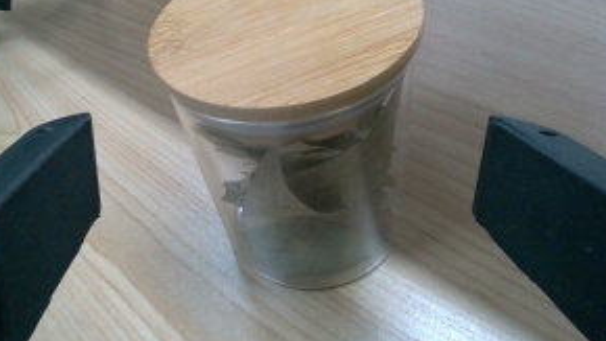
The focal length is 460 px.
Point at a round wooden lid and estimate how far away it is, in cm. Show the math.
Position in the image: (285, 38)
Edges: (148, 46), (421, 27)
Size in the image = √((421 − 148)² + (46 − 27)²) = 274 px
Actual size ≈ 6.4 cm
Distance from the camera = focal length × actual size / size in the image = 460 × 6.4 / 274 = 10.7 cm
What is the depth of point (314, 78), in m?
0.092
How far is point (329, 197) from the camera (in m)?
0.115
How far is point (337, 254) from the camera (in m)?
0.133
